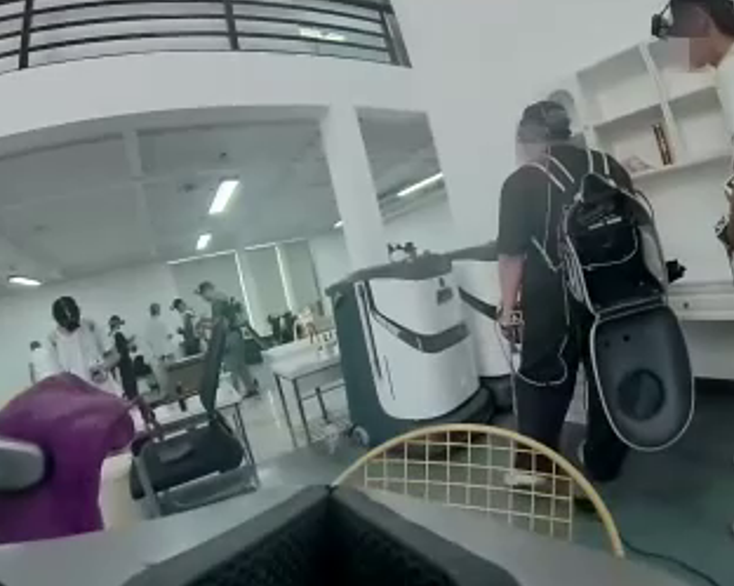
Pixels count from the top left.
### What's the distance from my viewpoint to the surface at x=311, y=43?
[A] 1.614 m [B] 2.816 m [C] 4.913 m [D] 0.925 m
[B] 2.816 m

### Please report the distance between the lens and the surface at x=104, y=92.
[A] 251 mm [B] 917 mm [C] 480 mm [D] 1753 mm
[D] 1753 mm

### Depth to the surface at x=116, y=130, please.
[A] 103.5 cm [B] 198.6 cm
[B] 198.6 cm

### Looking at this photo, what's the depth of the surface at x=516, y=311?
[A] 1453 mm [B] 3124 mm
[A] 1453 mm

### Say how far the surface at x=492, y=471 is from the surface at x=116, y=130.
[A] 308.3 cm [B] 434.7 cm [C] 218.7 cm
[A] 308.3 cm

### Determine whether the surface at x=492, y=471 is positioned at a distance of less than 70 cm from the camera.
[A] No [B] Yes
[A] No

